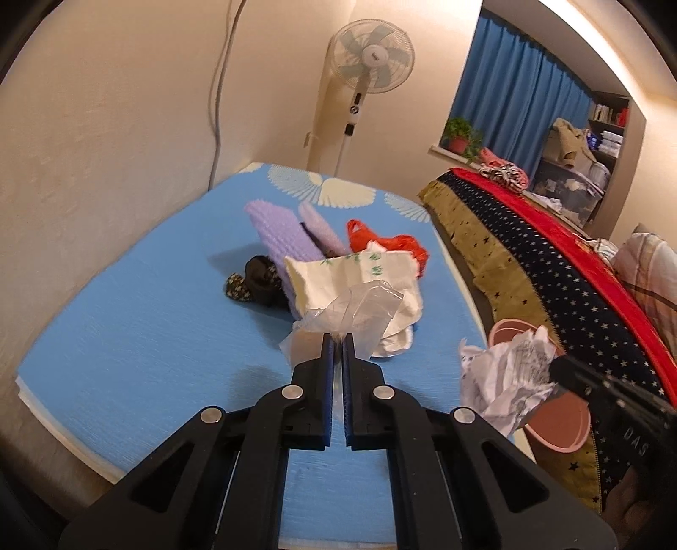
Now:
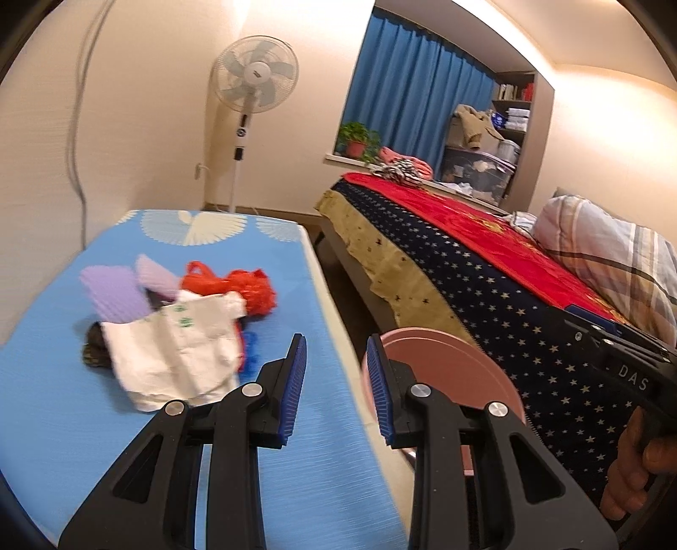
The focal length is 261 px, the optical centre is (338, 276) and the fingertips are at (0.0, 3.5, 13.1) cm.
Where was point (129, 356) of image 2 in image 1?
[308, 293]
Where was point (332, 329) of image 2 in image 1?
[470, 306]
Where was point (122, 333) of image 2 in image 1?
[301, 270]
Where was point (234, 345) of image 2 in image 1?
[416, 299]
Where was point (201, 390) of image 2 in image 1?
[382, 335]
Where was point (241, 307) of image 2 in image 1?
[417, 268]
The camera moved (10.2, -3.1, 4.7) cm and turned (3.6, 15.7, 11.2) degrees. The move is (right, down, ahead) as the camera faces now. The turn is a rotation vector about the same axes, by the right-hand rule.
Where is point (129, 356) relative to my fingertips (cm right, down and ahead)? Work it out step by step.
In image 1: (308, 293)
Lens distortion: too large to triangulate
Depth ≈ 16.4 cm
Right of the camera ≈ -18.2 cm
Down from the camera ≈ 7.0 cm
Offset = (right, down, depth) − fingertips = (-18.2, 7.0, 16.4) − (0.0, 3.5, 13.1) = (-18.2, 3.5, 3.3) cm
If I closed now, would that point be between the fingertips? no
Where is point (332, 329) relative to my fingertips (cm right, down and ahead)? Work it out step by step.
In image 1: (470, 306)
Lens distortion: too large to triangulate
Depth ≈ 32.7 cm
Right of the camera ≈ -0.8 cm
Down from the camera ≈ 6.8 cm
Offset = (right, down, depth) − fingertips = (-0.8, 6.8, 32.7) − (0.0, 3.5, 13.1) = (-0.8, 3.3, 19.6) cm
If I closed now, would that point be between the fingertips? no
